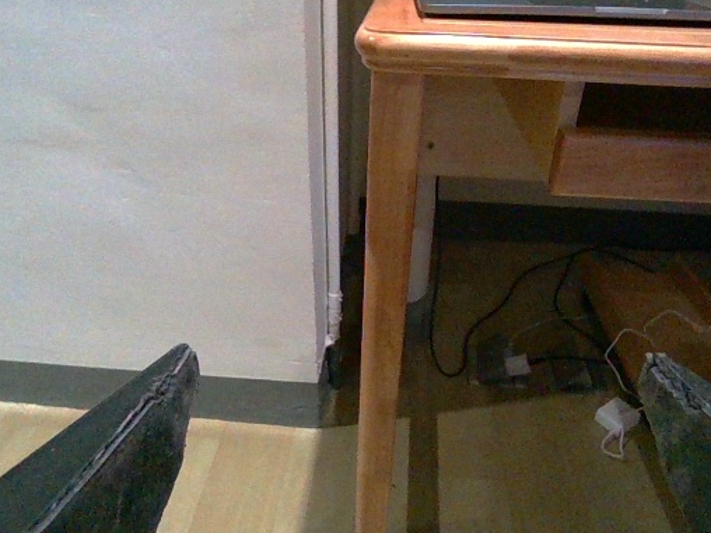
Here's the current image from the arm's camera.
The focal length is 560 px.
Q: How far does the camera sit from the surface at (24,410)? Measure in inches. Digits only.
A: 40.7
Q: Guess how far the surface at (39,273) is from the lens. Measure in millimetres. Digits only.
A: 867
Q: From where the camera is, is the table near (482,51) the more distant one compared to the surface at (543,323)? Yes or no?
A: No.
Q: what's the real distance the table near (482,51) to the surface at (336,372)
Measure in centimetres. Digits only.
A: 77.5
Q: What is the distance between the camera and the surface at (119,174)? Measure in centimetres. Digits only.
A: 76.6
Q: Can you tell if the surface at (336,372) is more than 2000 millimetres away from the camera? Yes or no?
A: No.
